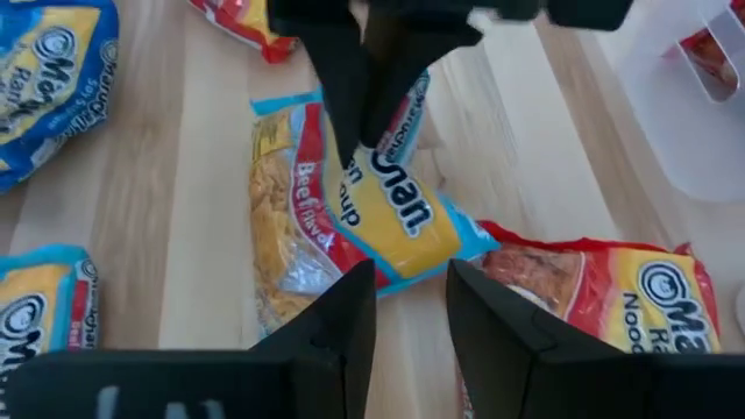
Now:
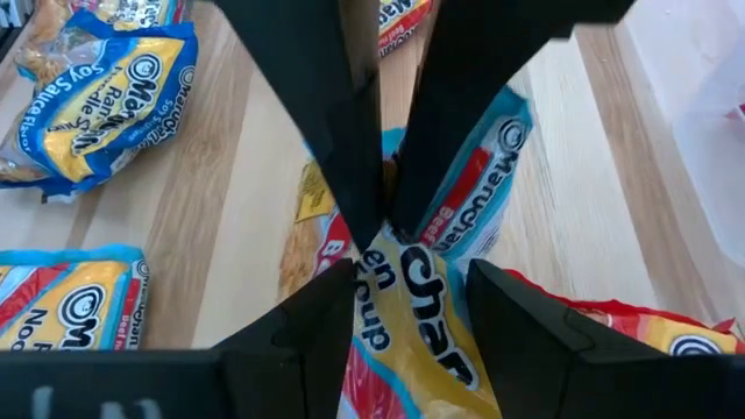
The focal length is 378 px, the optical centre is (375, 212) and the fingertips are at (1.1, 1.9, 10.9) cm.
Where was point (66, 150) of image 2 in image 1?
out of view
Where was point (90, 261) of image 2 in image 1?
[21, 268]
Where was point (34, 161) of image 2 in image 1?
out of view
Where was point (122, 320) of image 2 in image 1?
[72, 328]
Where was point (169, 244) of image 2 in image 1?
[117, 240]
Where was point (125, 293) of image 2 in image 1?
[71, 298]
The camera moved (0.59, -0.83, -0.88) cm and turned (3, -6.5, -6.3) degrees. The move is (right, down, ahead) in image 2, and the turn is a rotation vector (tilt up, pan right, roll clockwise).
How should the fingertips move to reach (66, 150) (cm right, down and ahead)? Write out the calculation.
Same point in image 1: out of view, so can't triangulate
Depth by eye: about 22.1 cm
Right of the camera: about -18.4 cm
Down from the camera: about -3.7 cm
From the fingertips = (right, down, depth) - fingertips = (-18.4, -3.7, 22.1) - (1.1, 1.9, 10.9) = (-19.5, -5.6, 11.2) cm
Would closing now pinch that exact spot? no
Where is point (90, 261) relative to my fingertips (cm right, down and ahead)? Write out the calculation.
Same point in image 1: (21, 268)
Lens distortion: small, but the point shifts too little to triangulate reliably
Depth by eye: about 21.1 cm
Right of the camera: about -16.2 cm
Down from the camera: about 2.8 cm
From the fingertips = (right, down, depth) - fingertips = (-16.2, 2.8, 21.1) - (1.1, 1.9, 10.9) = (-17.3, 0.9, 10.2) cm
Would closing now pinch that exact spot? no
